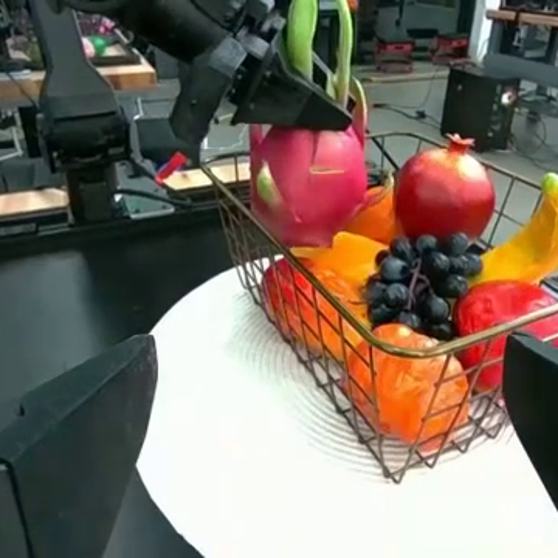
The banana at x=547, y=233 lies ahead of the gripper tips, along the gripper axis, by nine inches.
In the gripper's forward direction, the gap from the tips to the pink dragon fruit at x=307, y=177 measures nine inches.
